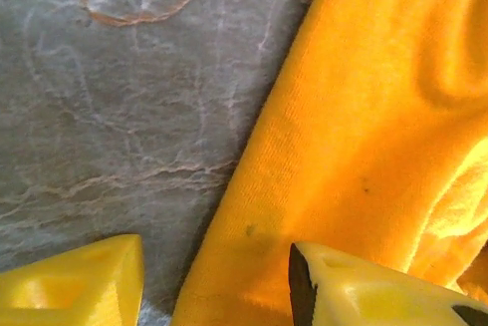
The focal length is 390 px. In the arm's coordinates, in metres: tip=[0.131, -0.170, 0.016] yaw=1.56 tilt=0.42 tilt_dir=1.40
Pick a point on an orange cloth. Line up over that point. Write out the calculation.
Orange cloth: at (389, 155)
Where the gripper would land: (208, 250)
Gap right in the picture ≈ 0.050 m
Gap up in the picture ≈ 0.016 m
Picture right, in the arm's axes = (cos(yaw), sin(yaw)) = (cos(1.56), sin(1.56)) = (0.011, 1.000)
Picture up, in the arm's axes = (-sin(yaw), cos(yaw)) = (-1.000, 0.011)
Move = gap right × picture right + gap up × picture up = 0.050 × (0.011, 1.000) + 0.016 × (-1.000, 0.011) = (-0.015, 0.050) m
Target = tip + move = (0.131, -0.170) + (-0.015, 0.050) = (0.116, -0.120) m
Distance to move = √((-0.015)² + 0.050²) = 0.052 m
Already lined up (within 0.02 m)? 0.052 ≥ 0.02, so no
